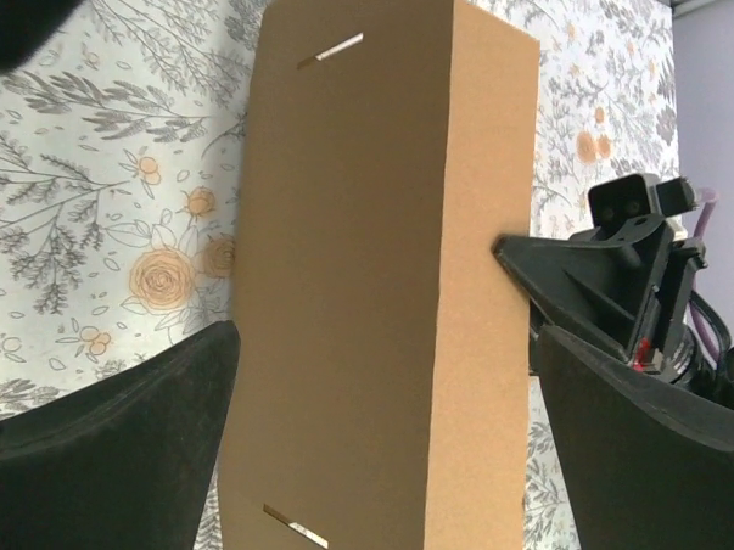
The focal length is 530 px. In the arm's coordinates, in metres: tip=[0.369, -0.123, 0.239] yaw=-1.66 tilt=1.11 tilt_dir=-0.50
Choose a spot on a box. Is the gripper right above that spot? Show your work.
Box: pixel (374, 453)
Where the gripper would land: (165, 317)
Error right in the picture ≈ 0.047 m
Error up in the picture ≈ -0.057 m
Picture right, in the arm's axes = (cos(yaw), sin(yaw)) = (cos(-1.66), sin(-1.66)) = (-0.089, -0.996)
Picture up, in the arm's axes = (-sin(yaw), cos(yaw)) = (0.996, -0.089)
Move = error right · picture right + error up · picture up = 0.047 · (-0.089, -0.996) + (-0.057) · (0.996, -0.089) = (-0.061, -0.042) m
Target = tip + move = (0.369, -0.123) + (-0.061, -0.042) = (0.308, -0.165) m
Length of the move = √((-0.061)² + (-0.042)²) = 0.074 m
Lined up (within 0.02 m)? 0.074 ≥ 0.02, so no
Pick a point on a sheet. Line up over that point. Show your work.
Sheet: pixel (84, 281)
Where the gripper would land: (165, 317)
Error right in the picture ≈ -0.046 m
Error up in the picture ≈ 0.021 m
Picture right, in the arm's axes = (cos(yaw), sin(yaw)) = (cos(-1.66), sin(-1.66)) = (-0.089, -0.996)
Picture up, in the arm's axes = (-sin(yaw), cos(yaw)) = (0.996, -0.089)
Move = error right · picture right + error up · picture up = -0.046 · (-0.089, -0.996) + 0.021 · (0.996, -0.089) = (0.025, 0.044) m
Target = tip + move = (0.369, -0.123) + (0.025, 0.044) = (0.394, -0.079) m
Length of the move = √(0.025² + 0.044²) = 0.051 m
Lined up before the move (within 0.02 m)? 0.051 ≥ 0.02, so no
